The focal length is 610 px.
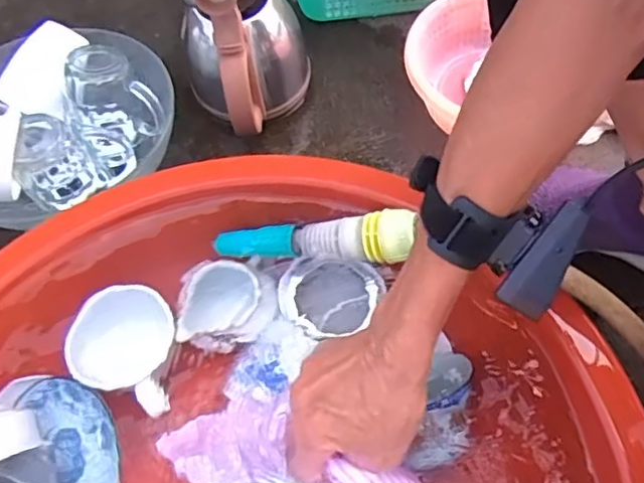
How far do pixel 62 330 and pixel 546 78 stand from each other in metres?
0.412

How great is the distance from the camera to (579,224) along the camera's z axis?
326 millimetres

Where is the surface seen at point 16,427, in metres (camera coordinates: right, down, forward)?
(-0.216, 0.130, 0.471)

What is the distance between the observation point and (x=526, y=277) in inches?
13.29

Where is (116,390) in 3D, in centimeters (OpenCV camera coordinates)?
(-15.3, 11.1, 49.0)

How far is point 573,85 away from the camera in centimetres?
27.4

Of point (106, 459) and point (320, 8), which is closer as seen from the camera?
point (106, 459)

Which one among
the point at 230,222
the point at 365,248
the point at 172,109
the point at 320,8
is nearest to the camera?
the point at 365,248

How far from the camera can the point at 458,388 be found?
45.4 cm

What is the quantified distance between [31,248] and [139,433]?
0.169 m

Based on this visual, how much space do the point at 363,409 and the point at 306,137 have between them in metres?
0.389

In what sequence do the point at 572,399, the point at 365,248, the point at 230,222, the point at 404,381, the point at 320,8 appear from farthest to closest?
the point at 320,8 → the point at 230,222 → the point at 365,248 → the point at 572,399 → the point at 404,381

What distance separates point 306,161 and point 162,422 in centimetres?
23.1

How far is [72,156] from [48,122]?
37 millimetres

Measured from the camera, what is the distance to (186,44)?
0.693 meters

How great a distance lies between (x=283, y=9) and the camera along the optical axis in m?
0.673

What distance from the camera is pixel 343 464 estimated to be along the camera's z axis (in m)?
0.412

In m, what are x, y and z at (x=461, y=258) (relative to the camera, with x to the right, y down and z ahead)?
(0.078, 0.008, 0.332)

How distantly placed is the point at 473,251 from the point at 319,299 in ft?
0.578

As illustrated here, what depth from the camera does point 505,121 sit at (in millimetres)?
289

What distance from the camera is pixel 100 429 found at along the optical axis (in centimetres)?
48.4

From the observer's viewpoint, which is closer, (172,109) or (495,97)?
(495,97)

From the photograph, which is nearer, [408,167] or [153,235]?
[153,235]
